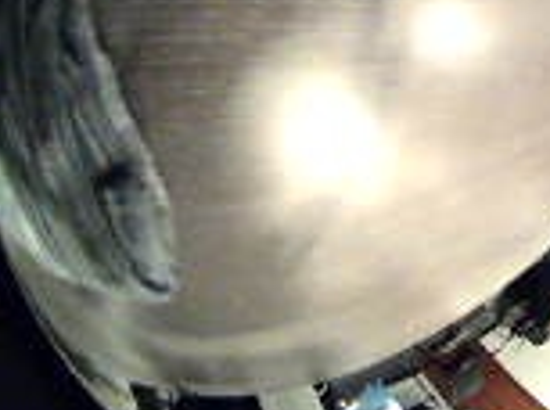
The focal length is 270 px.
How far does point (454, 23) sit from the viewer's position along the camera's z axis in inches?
2.83

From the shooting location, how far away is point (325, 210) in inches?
5.30

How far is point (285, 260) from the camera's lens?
0.516ft

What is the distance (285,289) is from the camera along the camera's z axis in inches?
6.96

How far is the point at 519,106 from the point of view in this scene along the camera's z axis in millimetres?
101

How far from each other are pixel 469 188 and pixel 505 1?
0.114 m

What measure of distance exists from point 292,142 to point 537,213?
0.801ft

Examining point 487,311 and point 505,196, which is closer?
point 505,196

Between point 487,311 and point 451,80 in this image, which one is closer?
point 451,80

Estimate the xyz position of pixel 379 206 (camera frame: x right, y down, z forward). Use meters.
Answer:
(0.050, 0.003, 0.137)

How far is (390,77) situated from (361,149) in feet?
0.110

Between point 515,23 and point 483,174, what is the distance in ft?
0.314

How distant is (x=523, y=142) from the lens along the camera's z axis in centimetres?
12.0

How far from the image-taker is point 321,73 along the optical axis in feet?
0.294

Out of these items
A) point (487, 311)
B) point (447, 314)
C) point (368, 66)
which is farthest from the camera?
point (487, 311)

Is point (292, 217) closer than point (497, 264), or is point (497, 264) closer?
point (292, 217)

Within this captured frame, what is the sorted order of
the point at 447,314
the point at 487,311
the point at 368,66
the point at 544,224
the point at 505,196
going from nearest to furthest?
1. the point at 368,66
2. the point at 505,196
3. the point at 544,224
4. the point at 447,314
5. the point at 487,311

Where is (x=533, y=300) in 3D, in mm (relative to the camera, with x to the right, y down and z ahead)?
(2078, 1210, 1936)

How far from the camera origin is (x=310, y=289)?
0.180m

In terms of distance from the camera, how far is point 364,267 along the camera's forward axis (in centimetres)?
17.3

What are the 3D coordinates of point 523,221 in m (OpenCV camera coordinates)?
(0.205, 0.038, 0.187)

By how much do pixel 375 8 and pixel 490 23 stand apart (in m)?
0.057

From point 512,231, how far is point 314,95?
0.735 ft
